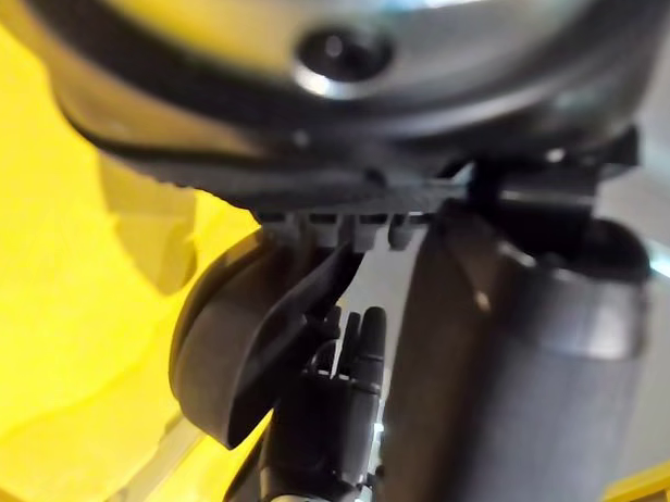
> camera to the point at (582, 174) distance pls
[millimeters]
48 mm
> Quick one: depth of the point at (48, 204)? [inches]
3.3 in
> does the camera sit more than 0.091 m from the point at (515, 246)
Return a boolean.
false
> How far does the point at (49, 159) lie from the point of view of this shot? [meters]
0.079 m
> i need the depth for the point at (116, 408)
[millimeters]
145 mm
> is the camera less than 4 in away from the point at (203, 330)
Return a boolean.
false
